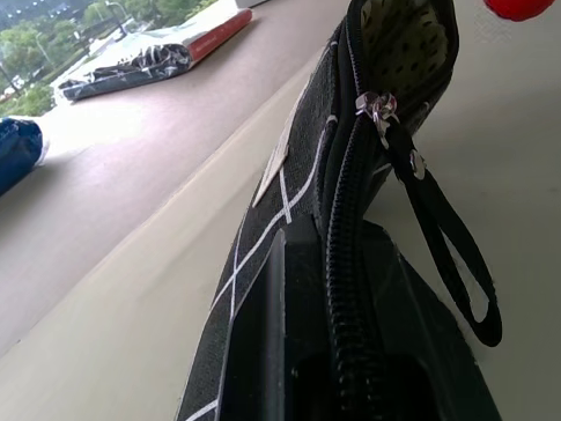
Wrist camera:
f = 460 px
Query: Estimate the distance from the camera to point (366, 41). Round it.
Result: 13cm
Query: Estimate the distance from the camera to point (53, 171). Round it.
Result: 38cm
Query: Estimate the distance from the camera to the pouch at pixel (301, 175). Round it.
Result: 11cm
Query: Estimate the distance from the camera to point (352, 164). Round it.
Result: 9cm
